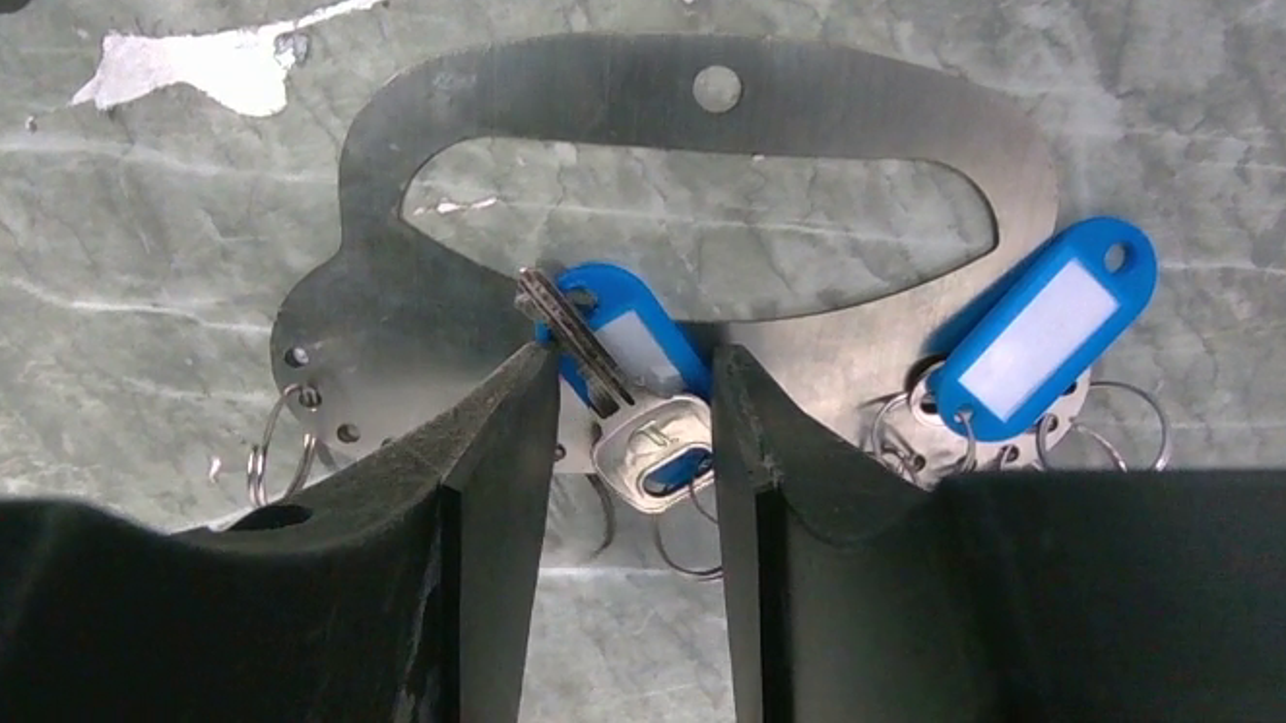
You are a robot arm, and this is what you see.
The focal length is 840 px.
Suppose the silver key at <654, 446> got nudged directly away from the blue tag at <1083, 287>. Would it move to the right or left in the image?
Left.
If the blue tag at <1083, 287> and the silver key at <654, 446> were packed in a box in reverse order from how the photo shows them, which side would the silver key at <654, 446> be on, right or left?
Right.
